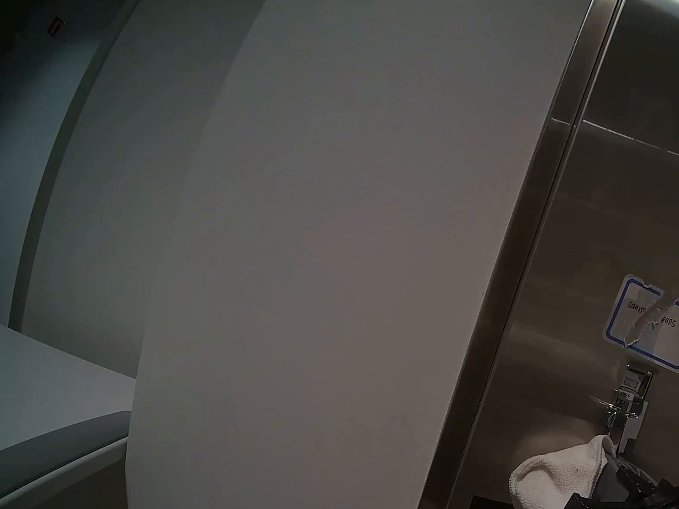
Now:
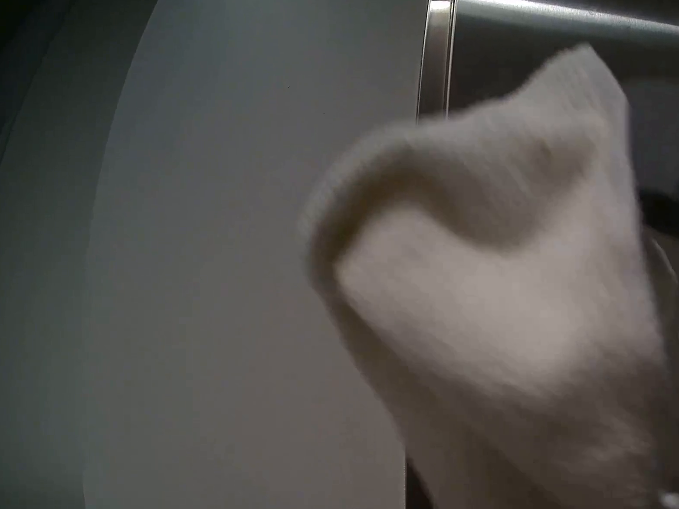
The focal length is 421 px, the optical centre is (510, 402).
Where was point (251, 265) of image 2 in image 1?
[364, 186]
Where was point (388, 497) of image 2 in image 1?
[425, 436]
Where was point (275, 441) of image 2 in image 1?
[340, 354]
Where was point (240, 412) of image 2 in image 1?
[316, 319]
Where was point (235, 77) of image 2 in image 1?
out of view
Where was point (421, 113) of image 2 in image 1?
[564, 84]
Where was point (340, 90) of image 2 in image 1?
[492, 40]
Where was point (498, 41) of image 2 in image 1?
[659, 35]
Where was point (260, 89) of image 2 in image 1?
[416, 18]
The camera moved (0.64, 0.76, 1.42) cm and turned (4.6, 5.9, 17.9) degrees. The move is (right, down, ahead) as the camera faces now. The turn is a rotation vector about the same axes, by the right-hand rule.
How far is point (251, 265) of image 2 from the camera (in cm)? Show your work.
In image 1: (364, 186)
Lens distortion: too large to triangulate
Estimated depth ≈ 32.5 cm
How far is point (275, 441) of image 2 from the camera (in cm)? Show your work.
In image 1: (340, 354)
Lens distortion: too large to triangulate
Estimated depth ≈ 33.8 cm
